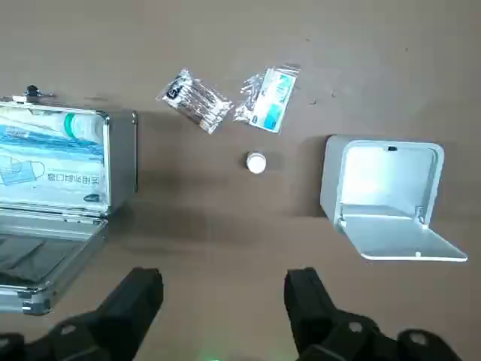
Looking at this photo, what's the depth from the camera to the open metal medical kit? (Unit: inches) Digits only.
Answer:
19.6
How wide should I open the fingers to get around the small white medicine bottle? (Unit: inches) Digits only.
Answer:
1.3
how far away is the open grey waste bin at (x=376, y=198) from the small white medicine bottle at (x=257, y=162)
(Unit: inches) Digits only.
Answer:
9.6
